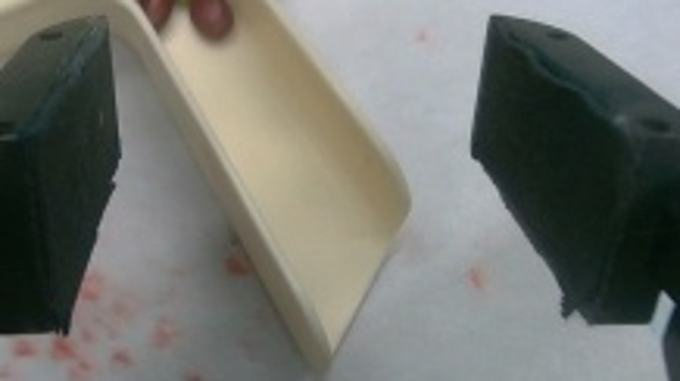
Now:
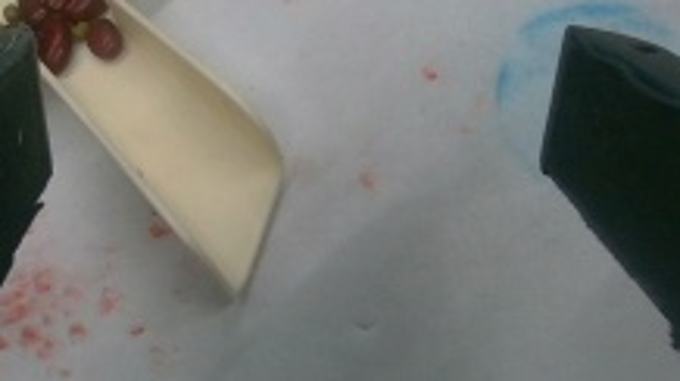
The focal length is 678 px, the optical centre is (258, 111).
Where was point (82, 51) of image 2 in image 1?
[182, 20]
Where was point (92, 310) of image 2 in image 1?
[142, 339]
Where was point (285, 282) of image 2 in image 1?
[370, 369]
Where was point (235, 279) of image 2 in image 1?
[315, 349]
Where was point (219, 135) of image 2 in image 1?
[323, 174]
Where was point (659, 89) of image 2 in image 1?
on the gripper
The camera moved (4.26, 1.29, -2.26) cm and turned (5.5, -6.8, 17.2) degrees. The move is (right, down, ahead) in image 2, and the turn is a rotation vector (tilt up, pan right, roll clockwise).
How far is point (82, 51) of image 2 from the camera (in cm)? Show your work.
Same point in image 1: (182, 20)
Lens distortion: small
Corrected for the turn = (182, 20) rotated by (-5.5, 6.8, -17.2) degrees = (248, 99)
Shift in x = 248 - 82 = 166 px
Pixels from centre = 248 - 258 = -10 px
Depth = (focal length * move right - pixels from centre * move ahead) / shift = (678 * 4.26 - (-10) * (-2.26)) / 166 = (2888.28 - 22.6) / 166 = 2865.68 / 166 = 17.3 cm
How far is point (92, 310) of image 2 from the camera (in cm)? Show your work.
Same point in image 1: (142, 339)
Lens distortion: small
Corrected for the turn = (142, 339) rotated by (-5.5, 6.8, -17.2) degrees = (304, 424)
Shift in x = 304 - 92 = 212 px
Pixels from centre = 304 - 258 = 46 px
Depth = (focal length * move right - pixels from centre * move ahead) / shift = (678 * 4.26 - 46 * (-2.26)) / 212 = (2888.28 - (-103.96)) / 212 = 2992.24 / 212 = 14.1 cm
